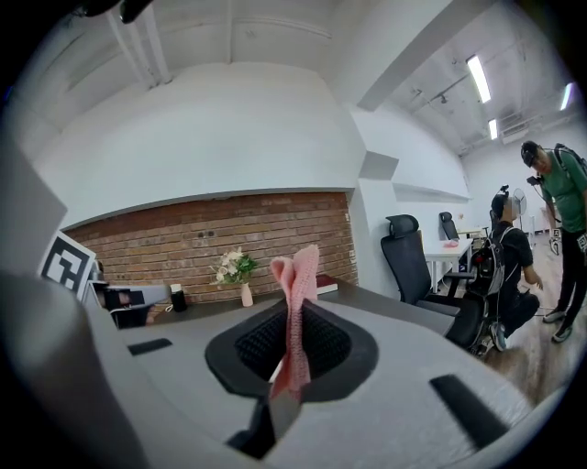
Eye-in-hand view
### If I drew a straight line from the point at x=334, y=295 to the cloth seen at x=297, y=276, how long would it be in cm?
approximately 69.1 cm

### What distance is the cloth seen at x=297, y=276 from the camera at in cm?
approximately 10.8 cm

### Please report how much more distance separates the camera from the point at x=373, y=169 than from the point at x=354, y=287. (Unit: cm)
approximately 19.4 cm

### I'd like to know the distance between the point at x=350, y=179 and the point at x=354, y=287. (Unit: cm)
approximately 77.8 cm

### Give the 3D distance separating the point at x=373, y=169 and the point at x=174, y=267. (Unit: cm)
approximately 159.6 cm

